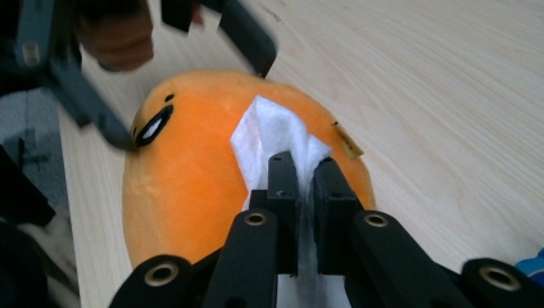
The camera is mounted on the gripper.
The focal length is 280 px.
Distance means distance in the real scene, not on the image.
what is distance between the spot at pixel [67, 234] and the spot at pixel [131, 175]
About 23.6 centimetres.

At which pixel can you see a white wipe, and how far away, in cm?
[272, 137], 9.7 centimetres

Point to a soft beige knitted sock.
I don't see a soft beige knitted sock.

